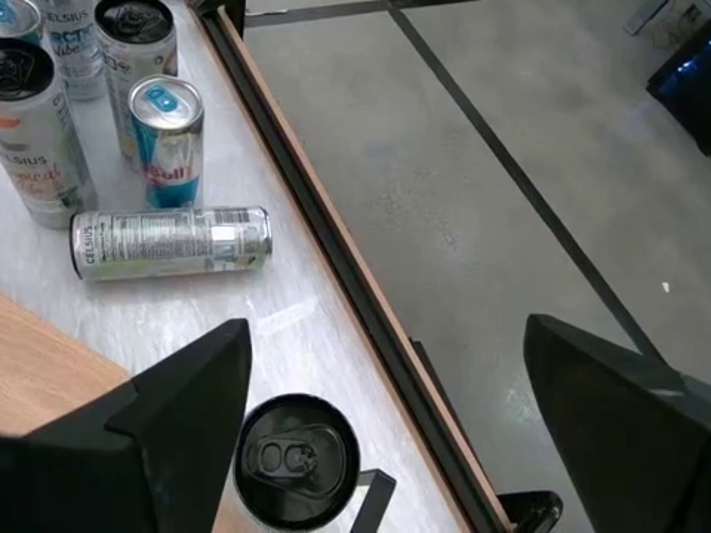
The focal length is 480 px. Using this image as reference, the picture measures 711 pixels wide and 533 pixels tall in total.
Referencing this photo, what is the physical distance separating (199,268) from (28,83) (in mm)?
177

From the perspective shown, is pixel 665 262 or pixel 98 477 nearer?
pixel 98 477

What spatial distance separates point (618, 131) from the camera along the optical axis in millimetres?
2141

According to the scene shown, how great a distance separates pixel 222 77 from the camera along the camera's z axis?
541 millimetres

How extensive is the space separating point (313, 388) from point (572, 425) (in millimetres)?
345

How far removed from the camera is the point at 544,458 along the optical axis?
1357 mm

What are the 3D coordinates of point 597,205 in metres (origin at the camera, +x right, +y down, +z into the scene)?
(0.942, -0.240, 1.885)

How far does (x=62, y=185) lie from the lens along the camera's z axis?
36.3 centimetres

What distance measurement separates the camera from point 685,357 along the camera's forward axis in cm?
166.8

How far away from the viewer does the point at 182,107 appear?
34.3 centimetres

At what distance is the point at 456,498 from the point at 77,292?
365 millimetres

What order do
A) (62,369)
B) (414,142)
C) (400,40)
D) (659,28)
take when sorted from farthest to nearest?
1. (659,28)
2. (400,40)
3. (414,142)
4. (62,369)

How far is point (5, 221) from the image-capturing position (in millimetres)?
399

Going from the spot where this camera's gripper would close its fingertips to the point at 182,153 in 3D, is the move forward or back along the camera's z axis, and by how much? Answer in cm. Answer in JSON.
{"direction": "forward", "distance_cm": 25.0}

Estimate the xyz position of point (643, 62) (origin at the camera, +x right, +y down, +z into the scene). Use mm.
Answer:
(1467, -1038, 2460)

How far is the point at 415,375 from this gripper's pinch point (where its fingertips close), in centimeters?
33.8

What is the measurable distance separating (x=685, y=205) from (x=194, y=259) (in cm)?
225.4

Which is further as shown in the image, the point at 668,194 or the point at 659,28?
the point at 659,28

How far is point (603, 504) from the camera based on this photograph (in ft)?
0.266

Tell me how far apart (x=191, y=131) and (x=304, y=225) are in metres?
0.167

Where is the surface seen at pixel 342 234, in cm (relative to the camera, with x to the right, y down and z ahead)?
(-1.3, -3.2, 47.7)

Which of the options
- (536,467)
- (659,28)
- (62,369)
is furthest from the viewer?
(659,28)

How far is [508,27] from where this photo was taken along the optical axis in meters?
2.274

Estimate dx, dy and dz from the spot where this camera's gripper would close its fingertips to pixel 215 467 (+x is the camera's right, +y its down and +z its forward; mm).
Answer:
(-32, 18, -25)

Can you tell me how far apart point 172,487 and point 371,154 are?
1662mm

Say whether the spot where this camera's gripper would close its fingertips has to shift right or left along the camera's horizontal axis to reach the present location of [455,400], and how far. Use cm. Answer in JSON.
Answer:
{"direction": "right", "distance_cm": 27.3}

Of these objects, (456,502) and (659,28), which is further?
(659,28)
